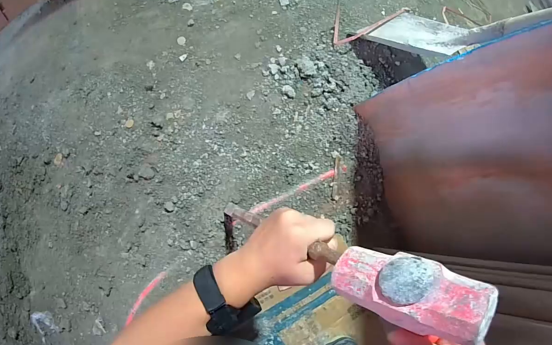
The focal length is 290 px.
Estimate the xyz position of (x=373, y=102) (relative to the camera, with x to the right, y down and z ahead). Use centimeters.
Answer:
(19.7, -15.1, 56.4)

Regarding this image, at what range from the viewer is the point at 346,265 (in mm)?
180

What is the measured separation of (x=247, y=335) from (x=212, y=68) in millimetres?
576

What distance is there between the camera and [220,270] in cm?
27.3

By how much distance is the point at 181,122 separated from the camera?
1.826 feet

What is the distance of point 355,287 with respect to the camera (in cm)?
16.7

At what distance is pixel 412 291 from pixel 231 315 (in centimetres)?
19.4

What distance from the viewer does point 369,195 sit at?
64.1cm

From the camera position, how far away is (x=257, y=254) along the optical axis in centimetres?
27.4

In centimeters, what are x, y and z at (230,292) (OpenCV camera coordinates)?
(-4.9, 11.4, 26.0)

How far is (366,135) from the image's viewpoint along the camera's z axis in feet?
2.01

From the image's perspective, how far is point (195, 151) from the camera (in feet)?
1.83

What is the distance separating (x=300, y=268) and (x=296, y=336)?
0.42 metres

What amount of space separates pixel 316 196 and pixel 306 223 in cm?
35.8

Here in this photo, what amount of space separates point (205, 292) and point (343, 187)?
447mm

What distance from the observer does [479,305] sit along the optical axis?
0.11 metres

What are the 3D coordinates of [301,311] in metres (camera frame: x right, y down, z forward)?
(0.047, 0.305, 0.577)
